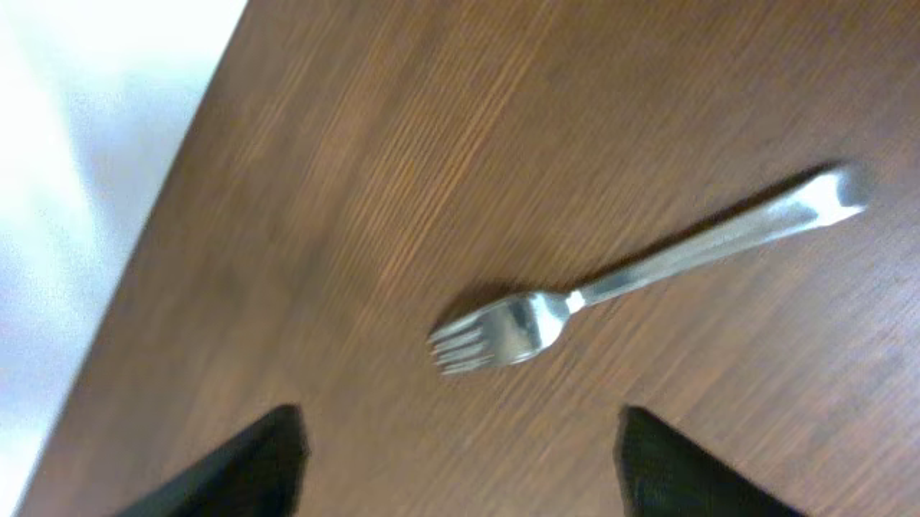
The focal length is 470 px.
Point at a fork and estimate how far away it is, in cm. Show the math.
Pixel: (631, 280)
Opposite edges: (437, 362), (859, 181)
Size in the image = √((859 - 437)² + (362 - 181)²) = 459 px
True size ≈ 18.6 cm
Distance from the camera = focal length × true size / size in the image = 470 × 18.6 / 459 = 19.0 cm
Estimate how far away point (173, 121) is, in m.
0.247
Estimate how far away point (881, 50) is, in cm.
17.0
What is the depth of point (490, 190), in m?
0.212
